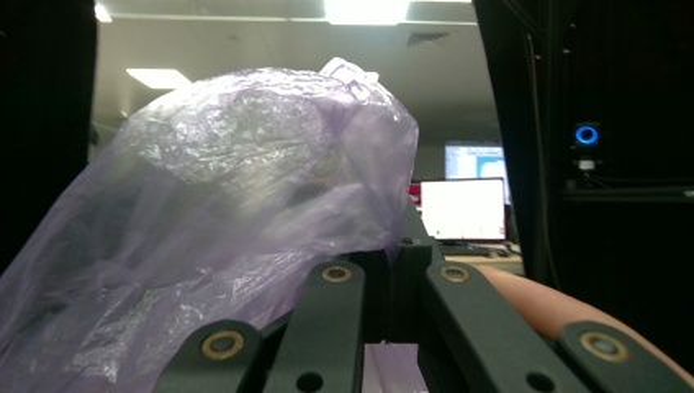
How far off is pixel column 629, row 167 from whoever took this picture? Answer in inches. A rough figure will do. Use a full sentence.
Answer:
Pixel column 629, row 167 has a depth from the camera of 42 inches.
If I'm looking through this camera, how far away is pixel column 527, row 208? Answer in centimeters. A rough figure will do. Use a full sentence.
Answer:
Measured from the camera, pixel column 527, row 208 is 135 centimeters away.
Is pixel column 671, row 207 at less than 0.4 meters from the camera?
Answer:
No
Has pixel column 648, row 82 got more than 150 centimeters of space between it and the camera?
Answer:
No
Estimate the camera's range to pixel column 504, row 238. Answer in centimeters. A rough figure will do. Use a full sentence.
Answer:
Seen from the camera, pixel column 504, row 238 lies at a depth of 199 centimeters.
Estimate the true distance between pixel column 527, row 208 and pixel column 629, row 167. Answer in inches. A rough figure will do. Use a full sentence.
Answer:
The Euclidean distance from pixel column 527, row 208 to pixel column 629, row 167 measures 14 inches.
